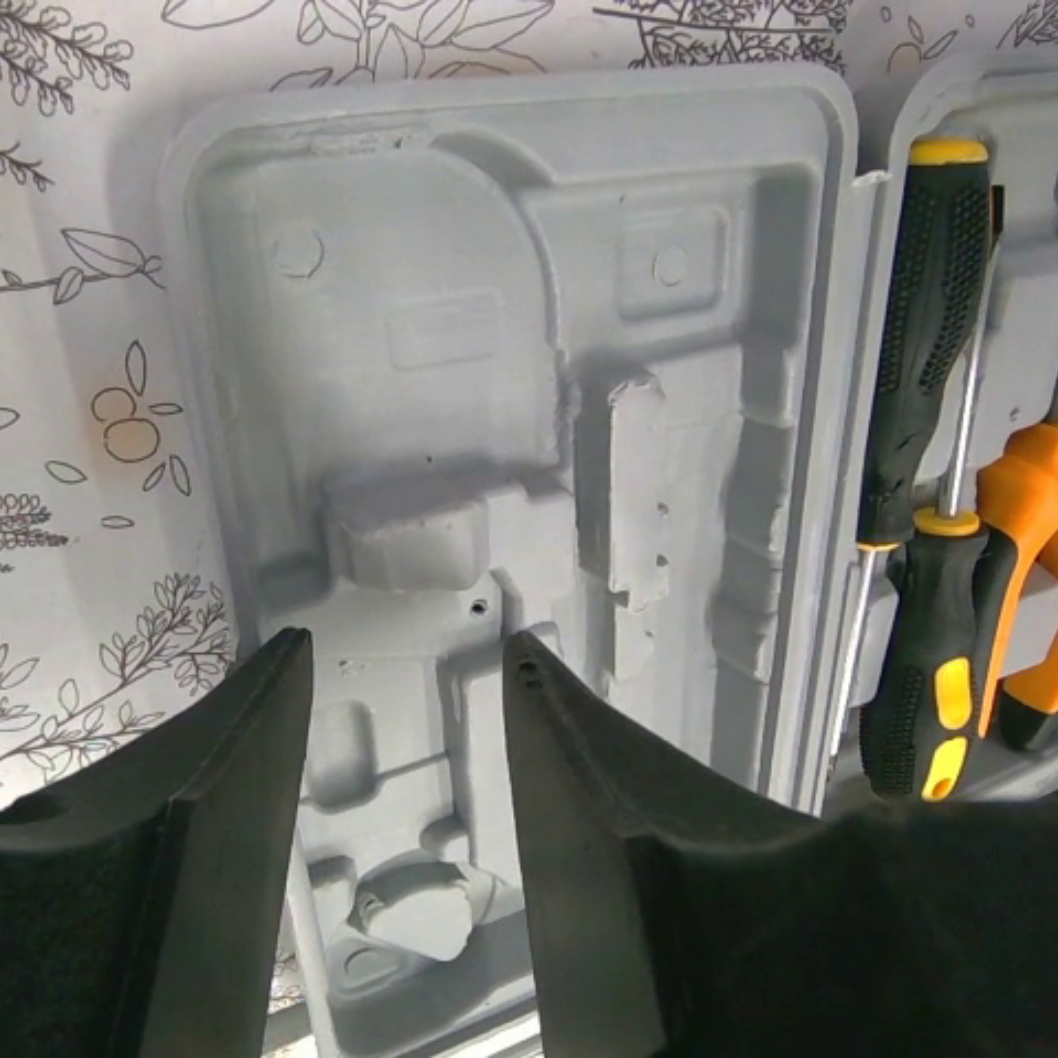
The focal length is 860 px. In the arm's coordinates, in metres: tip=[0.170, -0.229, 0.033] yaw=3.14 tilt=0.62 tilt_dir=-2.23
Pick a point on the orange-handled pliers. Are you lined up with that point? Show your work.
Orange-handled pliers: pixel (1037, 541)
Spot straight below the gripper: (381, 623)
Error right in the picture ≈ 0.167 m
Error up in the picture ≈ -0.006 m (measured in the arm's xy plane; from this camera angle, the point appears above the landing spot)
Picture right, in the arm's axes = (cos(yaw), sin(yaw)) = (cos(3.14), sin(3.14)) = (-1.000, 0.002)
Picture up, in the arm's axes = (-sin(yaw), cos(yaw)) = (-0.002, -1.000)
Move = error right × picture right + error up × picture up = 0.167 × (-1.000, 0.002) + (-0.006) × (-0.002, -1.000) = (-0.167, 0.006) m
Target = tip + move = (0.170, -0.229) + (-0.167, 0.006) = (0.003, -0.223) m
Length of the move = √((-0.167)² + 0.006²) = 0.167 m
Lined up (within 0.02 m)? 0.167 ≥ 0.02, so no
